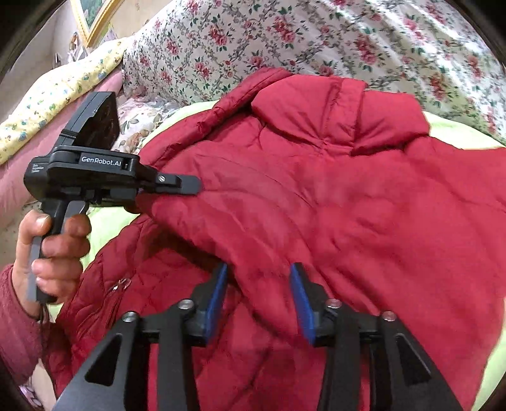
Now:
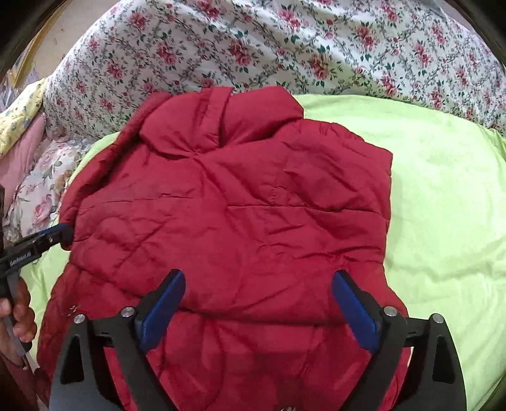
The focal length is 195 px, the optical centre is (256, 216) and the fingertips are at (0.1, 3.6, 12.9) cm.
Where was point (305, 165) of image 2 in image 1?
[455, 191]
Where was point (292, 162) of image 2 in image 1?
[441, 184]
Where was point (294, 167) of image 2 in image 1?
[444, 190]
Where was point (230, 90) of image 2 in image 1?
[364, 85]
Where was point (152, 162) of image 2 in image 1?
[266, 139]
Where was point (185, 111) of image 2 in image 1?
[313, 92]
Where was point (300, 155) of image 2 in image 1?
[447, 178]
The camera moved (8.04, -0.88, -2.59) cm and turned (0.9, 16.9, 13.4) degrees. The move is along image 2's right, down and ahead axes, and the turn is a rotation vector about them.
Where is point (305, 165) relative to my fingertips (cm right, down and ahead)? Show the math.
Same point in image 1: (455, 191)
Lens distortion: too large to triangulate
Depth by eye ≈ 16.2 cm
Right of the camera ≈ 4.3 cm
Down from the camera ≈ -4.4 cm
Offset = (right, down, depth) - fingertips = (4.3, -4.4, 16.2) - (0.1, 3.6, 12.9) = (4.2, -8.0, 3.3) cm
Is that point where the fingertips would close? no
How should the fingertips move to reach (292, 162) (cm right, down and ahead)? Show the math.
Same point in image 1: (441, 184)
Lens distortion: too large to triangulate
Depth by eye ≈ 16.6 cm
Right of the camera ≈ 3.2 cm
Down from the camera ≈ -4.7 cm
Offset = (right, down, depth) - fingertips = (3.2, -4.7, 16.6) - (0.1, 3.6, 12.9) = (3.1, -8.3, 3.7) cm
Is that point where the fingertips would close? no
